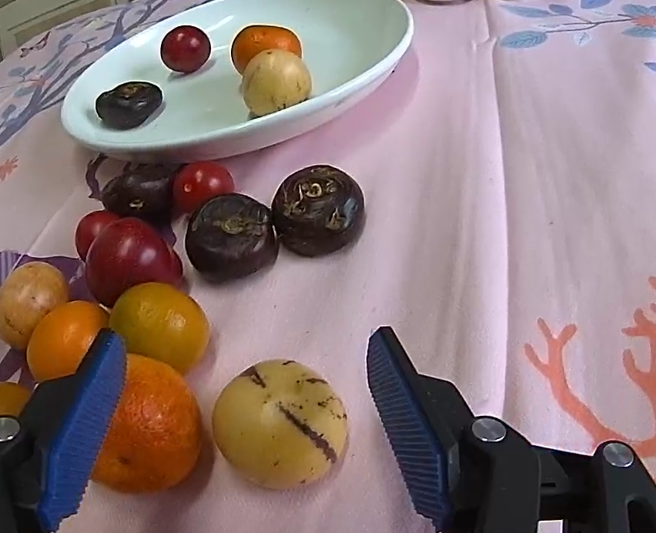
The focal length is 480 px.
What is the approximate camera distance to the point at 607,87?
0.776 feet

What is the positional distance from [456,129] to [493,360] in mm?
140

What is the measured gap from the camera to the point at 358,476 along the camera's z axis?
139mm

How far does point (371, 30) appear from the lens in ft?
1.05

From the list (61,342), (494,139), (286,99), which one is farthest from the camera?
(286,99)

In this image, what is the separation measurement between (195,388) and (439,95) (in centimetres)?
21.6

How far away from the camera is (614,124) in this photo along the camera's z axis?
215 mm

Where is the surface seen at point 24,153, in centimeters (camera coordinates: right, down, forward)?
(-24.9, -9.0, 32.5)

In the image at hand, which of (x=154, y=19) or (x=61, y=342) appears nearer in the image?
(x=61, y=342)

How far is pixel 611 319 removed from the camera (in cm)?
15.3

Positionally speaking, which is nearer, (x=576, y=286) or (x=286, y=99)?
(x=576, y=286)

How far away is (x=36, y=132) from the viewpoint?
0.35 m

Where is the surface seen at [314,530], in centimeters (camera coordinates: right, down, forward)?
(-0.1, 8.0, 12.8)

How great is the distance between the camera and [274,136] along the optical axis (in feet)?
0.77

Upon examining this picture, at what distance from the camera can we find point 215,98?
1.008 ft

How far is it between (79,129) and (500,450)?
0.29 m

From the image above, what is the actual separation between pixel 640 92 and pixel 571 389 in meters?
0.19

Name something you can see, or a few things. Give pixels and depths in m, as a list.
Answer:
- white plate (346,92): 0.228 m
- pink deer-print cloth (593,192): 0.192 m
- yellow striped fruit (281,423): 0.126 m
